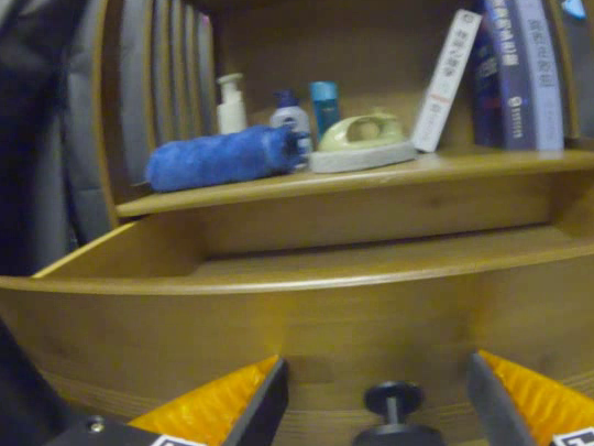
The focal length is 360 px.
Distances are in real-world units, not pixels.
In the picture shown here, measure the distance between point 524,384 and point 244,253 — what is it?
0.400 metres

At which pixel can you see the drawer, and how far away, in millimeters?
[380,302], 133 millimeters

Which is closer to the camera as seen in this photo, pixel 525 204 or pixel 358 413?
pixel 358 413

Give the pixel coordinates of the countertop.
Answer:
(480, 166)

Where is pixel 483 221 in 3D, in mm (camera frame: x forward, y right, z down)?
(402, 228, -2)

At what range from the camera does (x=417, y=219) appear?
41.4cm

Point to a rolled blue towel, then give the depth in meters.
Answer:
(221,156), 0.371 meters

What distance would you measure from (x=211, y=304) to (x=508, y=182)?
38.3 centimetres

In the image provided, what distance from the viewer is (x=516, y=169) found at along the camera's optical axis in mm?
275

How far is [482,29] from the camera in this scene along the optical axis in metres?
0.391

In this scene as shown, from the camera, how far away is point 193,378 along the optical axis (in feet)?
0.527

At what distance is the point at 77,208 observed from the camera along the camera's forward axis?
2.278 feet

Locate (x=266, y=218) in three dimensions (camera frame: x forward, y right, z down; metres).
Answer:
(0.444, -0.038, -0.006)

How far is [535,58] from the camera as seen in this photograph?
32.6 cm

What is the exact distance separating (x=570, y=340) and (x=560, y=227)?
0.320 meters

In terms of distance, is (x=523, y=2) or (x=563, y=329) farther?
(x=523, y=2)

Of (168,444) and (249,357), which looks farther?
(249,357)

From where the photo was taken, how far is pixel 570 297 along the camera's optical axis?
11.8cm

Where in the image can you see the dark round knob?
[396,435]

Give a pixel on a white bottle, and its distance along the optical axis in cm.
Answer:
(231, 105), 56.4 cm

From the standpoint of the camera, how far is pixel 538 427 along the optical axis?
70mm

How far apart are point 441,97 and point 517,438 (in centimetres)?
46.8
